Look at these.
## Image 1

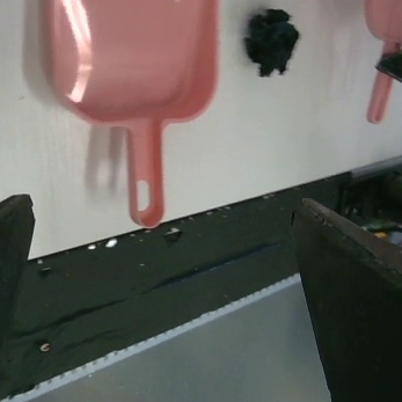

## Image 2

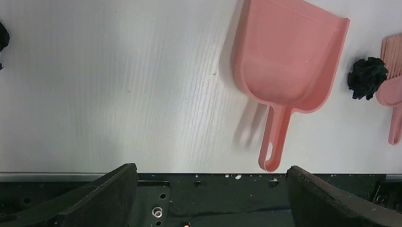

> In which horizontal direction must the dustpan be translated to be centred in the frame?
left
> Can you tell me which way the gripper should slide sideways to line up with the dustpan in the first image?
left
